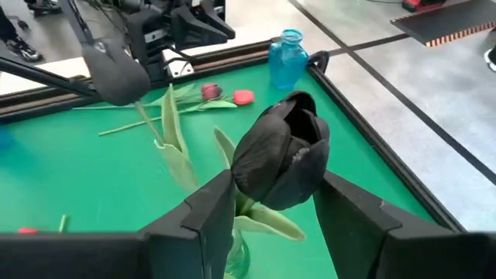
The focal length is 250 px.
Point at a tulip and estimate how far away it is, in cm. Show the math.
Position in the image: (281, 153)
Endpoints: (251, 198), (317, 116)
Size in the image = sqrt((317 - 251)^2 + (198 - 116)^2) = 105 px
True size ≈ 4.0 cm
Distance from the camera = focal length * true size / size in the image = 250 * 4.0 / 105 = 9.5 cm
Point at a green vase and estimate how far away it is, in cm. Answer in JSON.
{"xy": [238, 256], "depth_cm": 30.1}
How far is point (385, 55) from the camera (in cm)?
225.3
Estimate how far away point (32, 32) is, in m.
2.083
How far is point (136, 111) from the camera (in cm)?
55.0
